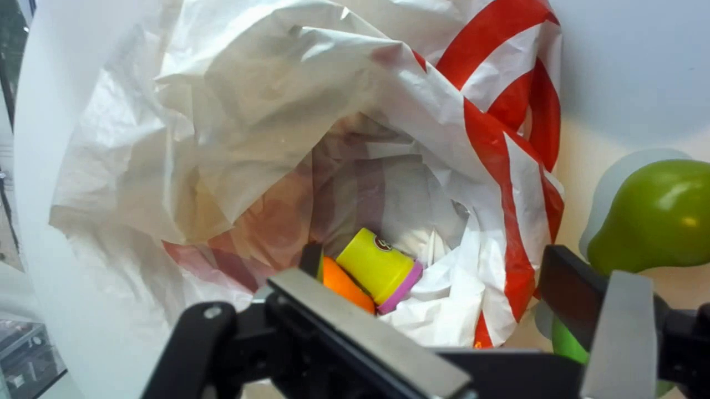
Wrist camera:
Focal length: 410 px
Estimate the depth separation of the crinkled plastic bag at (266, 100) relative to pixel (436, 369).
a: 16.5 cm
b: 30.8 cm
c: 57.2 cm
a
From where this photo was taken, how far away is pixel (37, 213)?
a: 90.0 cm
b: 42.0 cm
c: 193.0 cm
b
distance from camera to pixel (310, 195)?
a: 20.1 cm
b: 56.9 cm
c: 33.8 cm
c
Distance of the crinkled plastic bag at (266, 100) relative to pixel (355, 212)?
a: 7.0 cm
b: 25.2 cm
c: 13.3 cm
c
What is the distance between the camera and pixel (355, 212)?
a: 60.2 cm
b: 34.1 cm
b
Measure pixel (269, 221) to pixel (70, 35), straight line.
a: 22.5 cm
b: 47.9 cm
a
